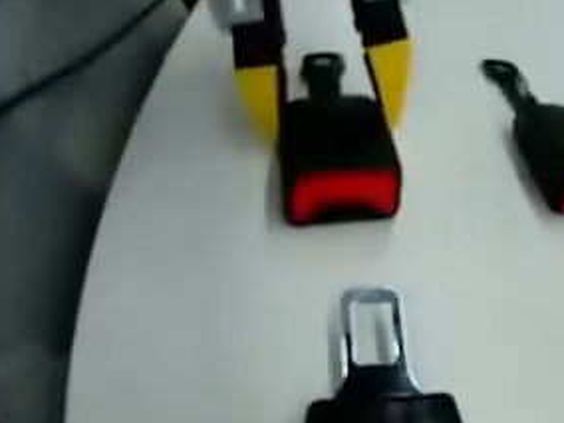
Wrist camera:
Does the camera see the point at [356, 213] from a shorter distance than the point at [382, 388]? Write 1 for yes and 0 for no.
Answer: 0
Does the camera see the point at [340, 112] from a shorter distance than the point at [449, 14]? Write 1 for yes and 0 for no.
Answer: 1
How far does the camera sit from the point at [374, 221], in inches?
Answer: 7.4
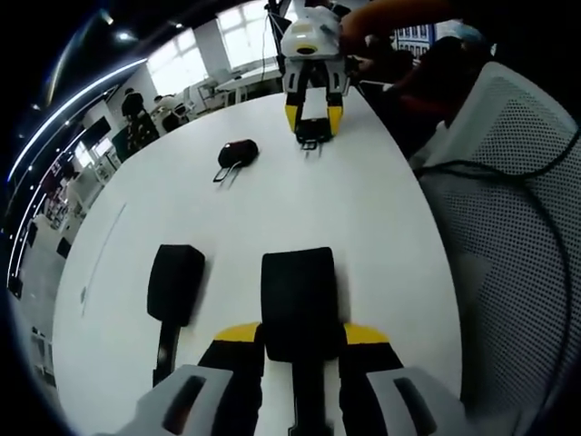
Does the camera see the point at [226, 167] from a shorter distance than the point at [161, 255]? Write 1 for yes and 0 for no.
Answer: 0
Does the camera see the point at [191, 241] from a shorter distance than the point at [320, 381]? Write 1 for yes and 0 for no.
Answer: 0
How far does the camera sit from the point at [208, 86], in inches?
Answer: 110.3
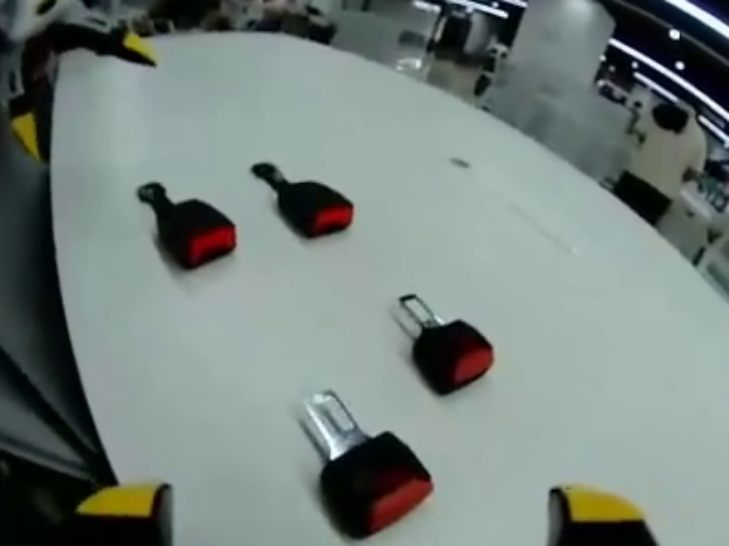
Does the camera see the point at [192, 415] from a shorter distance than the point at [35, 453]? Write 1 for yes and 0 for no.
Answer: 0
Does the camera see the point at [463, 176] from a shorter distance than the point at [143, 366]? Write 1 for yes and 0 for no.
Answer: 0
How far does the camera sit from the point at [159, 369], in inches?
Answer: 8.6
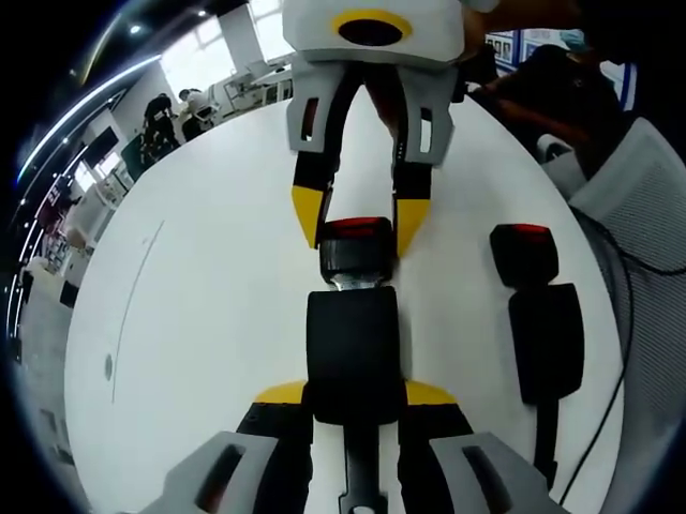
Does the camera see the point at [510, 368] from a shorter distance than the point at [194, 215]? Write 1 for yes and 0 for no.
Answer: 1
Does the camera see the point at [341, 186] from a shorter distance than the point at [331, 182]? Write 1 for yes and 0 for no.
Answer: 0
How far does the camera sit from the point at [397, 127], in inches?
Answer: 5.0
